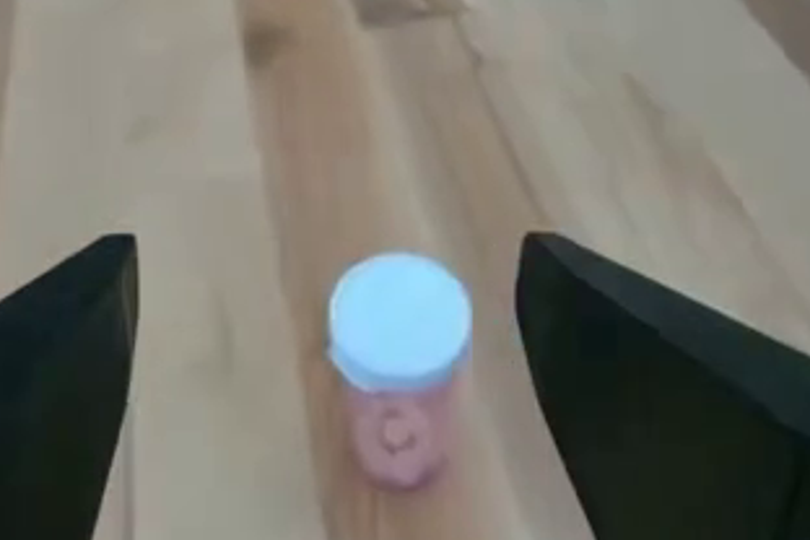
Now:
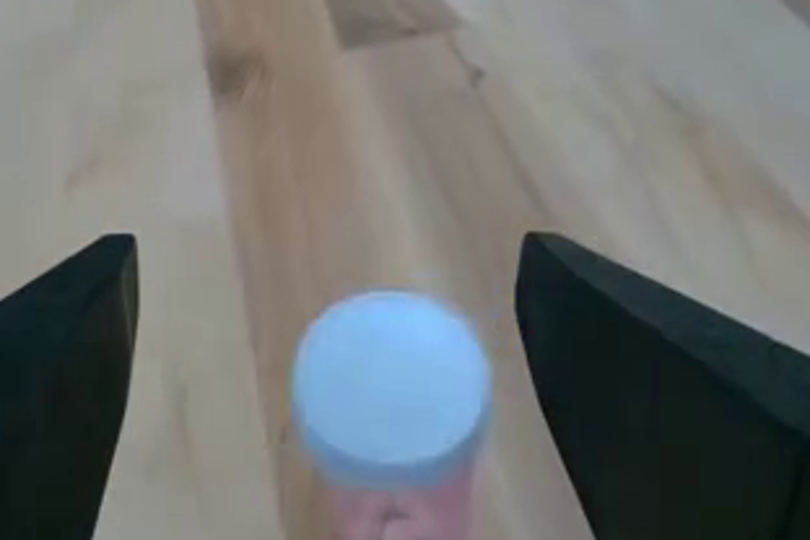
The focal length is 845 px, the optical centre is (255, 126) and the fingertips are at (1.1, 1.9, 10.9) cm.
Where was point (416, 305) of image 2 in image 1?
[422, 264]
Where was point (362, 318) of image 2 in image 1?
[378, 274]
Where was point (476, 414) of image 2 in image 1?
[460, 344]
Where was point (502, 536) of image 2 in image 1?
[478, 448]
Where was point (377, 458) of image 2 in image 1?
[388, 375]
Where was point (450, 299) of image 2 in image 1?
[449, 260]
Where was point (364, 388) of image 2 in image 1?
[381, 328]
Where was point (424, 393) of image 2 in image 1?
[424, 332]
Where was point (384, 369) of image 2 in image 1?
[393, 312]
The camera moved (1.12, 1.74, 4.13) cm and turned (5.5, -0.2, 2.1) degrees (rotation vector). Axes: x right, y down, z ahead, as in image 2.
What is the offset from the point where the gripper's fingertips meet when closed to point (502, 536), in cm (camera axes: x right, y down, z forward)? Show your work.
Match in image 1: (478, 448)
Lens distortion: small
With the camera's turn undone = (478, 448) rotated by (-5.5, 0.2, -2.1) degrees = (504, 536)
Disparity in x = 504 − 502 = 2 px, too small to triangulate
Estimated depth ≈ 15.4 cm
Right of the camera = (x − centre x) × depth / focal length = (502 − 255) × 15.4 / 845 = 4.5 cm
Down from the camera = (y − centre y) × depth / focal length = (536 − 126) × 15.4 / 845 = 7.5 cm
Offset = (right, down, depth) − fingertips = (4.5, 7.5, 15.4) − (1.1, 1.9, 10.9) = (3.4, 5.6, 4.5) cm
Between the fingers? no
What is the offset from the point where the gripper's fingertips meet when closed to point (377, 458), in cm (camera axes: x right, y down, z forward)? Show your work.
Match in image 1: (388, 375)
Lens distortion: small
With the camera's turn undone = (388, 375) rotated by (-5.5, 0.2, -2.1) degrees = (406, 461)
Disparity in x = 406 − 377 = 29 px
Pixels from centre = 406 − 255 = 151 px
Depth = (focal length × move right − pixels from centre × move ahead) / disparity = (845 × 1.12 − 151 × 4.13) / 29 = (946.4 − 623.63) / 29 = 322.77 / 29 = 11.1 cm
Right of the camera = (x − centre x) × depth / focal length = (377 − 255) × 11.1 / 845 = 1.6 cm
Down from the camera = (y − centre y) × depth / focal length = (458 − 126) × 11.1 / 845 = 4.4 cm
Offset = (right, down, depth) − fingertips = (1.6, 4.4, 11.1) − (1.1, 1.9, 10.9) = (0.5, 2.5, 0.2) cm
Between the fingers? no
